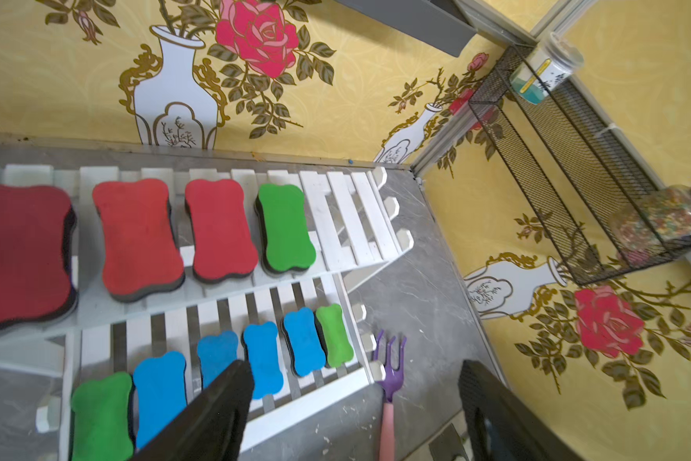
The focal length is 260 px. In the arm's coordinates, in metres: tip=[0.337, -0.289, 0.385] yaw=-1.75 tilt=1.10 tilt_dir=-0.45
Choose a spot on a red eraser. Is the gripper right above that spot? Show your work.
Red eraser: at (226, 256)
Going straight down, the gripper lands at: (231, 397)
Error right in the image ≈ -0.051 m
Error up in the image ≈ 0.070 m
Image right, in the arm's axes = (cos(yaw), sin(yaw)) = (cos(-1.75), sin(-1.75)) = (-0.178, -0.984)
Image up, in the arm's axes = (-sin(yaw), cos(yaw)) = (0.984, -0.178)
Move = error right × image right + error up × image up = -0.051 × (-0.178, -0.984) + 0.070 × (0.984, -0.178) = (0.078, 0.038) m
Goal = tip + move = (0.337, -0.289) + (0.078, 0.038) = (0.415, -0.251) m
Distance to move = √(0.078² + 0.038²) = 0.087 m
Lined up (within 0.02 m)? 0.087 ≥ 0.02, so no
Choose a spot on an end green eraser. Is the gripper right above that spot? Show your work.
End green eraser: at (289, 246)
Going straight down, the gripper lands at: (231, 397)
Error right in the image ≈ -0.011 m (as if seen from straight overhead; perspective puts the point's pixel right of the landing spot)
Error up in the image ≈ 0.087 m
Image right, in the arm's axes = (cos(yaw), sin(yaw)) = (cos(-1.75), sin(-1.75)) = (-0.178, -0.984)
Image up, in the arm's axes = (-sin(yaw), cos(yaw)) = (0.984, -0.178)
Move = error right × image right + error up × image up = -0.011 × (-0.178, -0.984) + 0.087 × (0.984, -0.178) = (0.088, -0.005) m
Goal = tip + move = (0.337, -0.289) + (0.088, -0.005) = (0.425, -0.294) m
Distance to move = √(0.088² + (-0.005)²) = 0.088 m
Lined up (within 0.02 m)? 0.088 ≥ 0.02, so no
